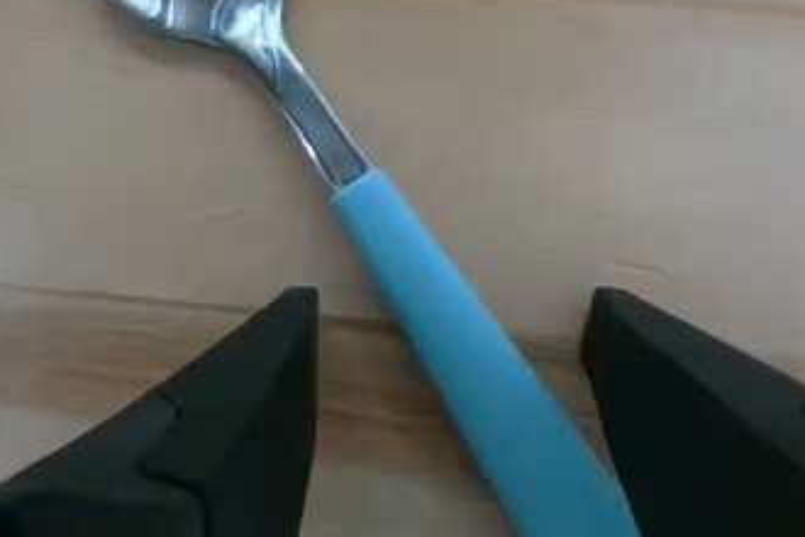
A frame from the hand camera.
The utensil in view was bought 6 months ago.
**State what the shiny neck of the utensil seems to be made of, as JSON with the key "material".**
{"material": "metal"}

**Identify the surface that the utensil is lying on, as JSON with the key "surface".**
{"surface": "light brown wood"}

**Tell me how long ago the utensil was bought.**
6 months ago

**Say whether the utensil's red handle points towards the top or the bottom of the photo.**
Bottom, but the handle is blue.

**left or right of the gripper, the spot at <308, 125>? Format: JSON**
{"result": "left"}

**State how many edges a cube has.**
A cube has 12 edges.

**How far should the end effector advance along its axis to be level with the spot at <308, 125>? I need it in mm. A rough figure will do. Format: JSON**
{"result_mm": 7}

